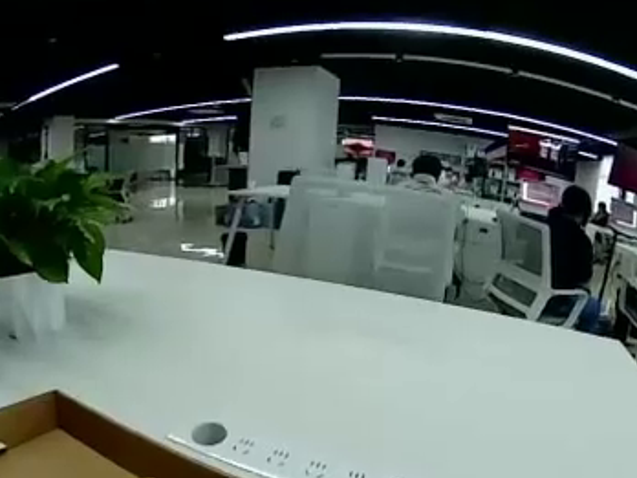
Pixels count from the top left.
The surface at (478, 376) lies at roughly 53.7 cm from the camera.
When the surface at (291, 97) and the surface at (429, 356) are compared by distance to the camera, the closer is the surface at (429, 356).
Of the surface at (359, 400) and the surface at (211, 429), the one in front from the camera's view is the surface at (211, 429).
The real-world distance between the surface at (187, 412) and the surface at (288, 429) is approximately 12.6 cm.
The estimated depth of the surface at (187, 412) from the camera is 41.0 cm.
